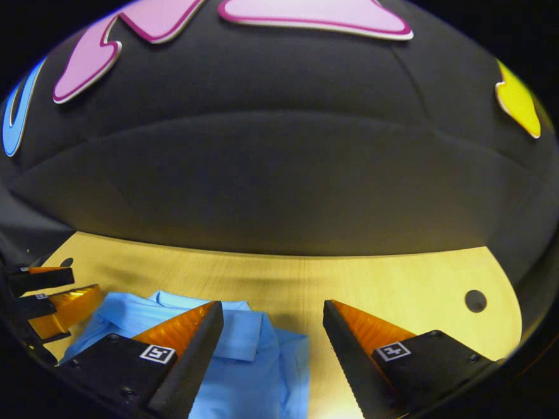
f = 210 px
Query: Report the depth value at the spot at (218, 248). Give it in centimetres. Tell me briefly.
Result: Roughly 32.5 centimeters from the viewpoint.
Query: Tell me: the spot at (198, 69) or the spot at (218, 140), which is nearer the camera? Tell me briefly.
Result: The spot at (198, 69) is nearer.
Query: Does the gap between the lens and the spot at (285, 209) exceed 13 centimeters?
Result: Yes.
Query: Which of these is closer to the viewer: the spot at (408, 227) or the spot at (146, 348)? Tell me briefly.
Result: The nearer one is the spot at (146, 348).
Query: please estimate depth for the spot at (283, 224)
Give it in centimetres. Tell me briefly.
Result: I'd estimate 25.6 centimeters.
